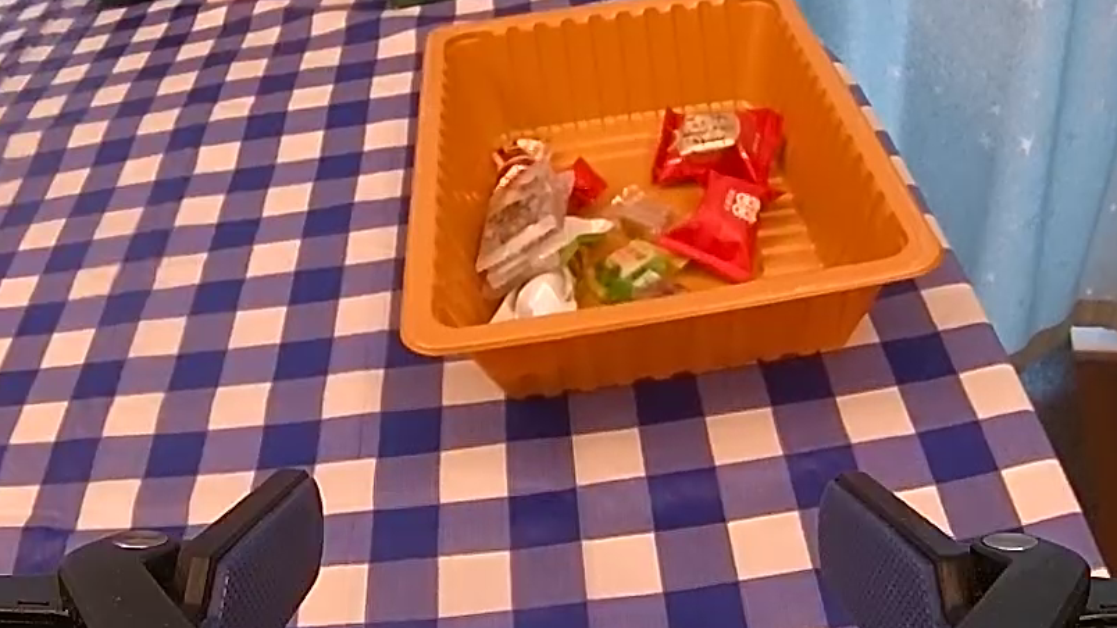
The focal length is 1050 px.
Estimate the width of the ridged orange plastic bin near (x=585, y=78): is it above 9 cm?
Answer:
Yes.
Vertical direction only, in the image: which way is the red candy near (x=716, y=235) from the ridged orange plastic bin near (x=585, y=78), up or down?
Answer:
Down.
